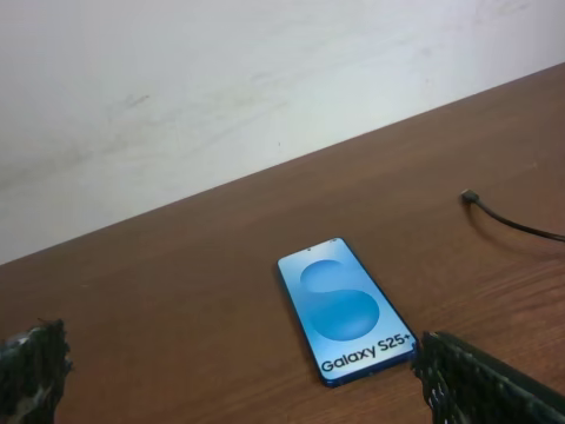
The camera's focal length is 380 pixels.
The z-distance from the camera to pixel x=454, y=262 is 35.6 centimeters.
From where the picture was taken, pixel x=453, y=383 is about 8.9 centimeters away.
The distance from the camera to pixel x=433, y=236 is 39.4 centimeters.
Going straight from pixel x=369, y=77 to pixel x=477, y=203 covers 29.5 centimeters.
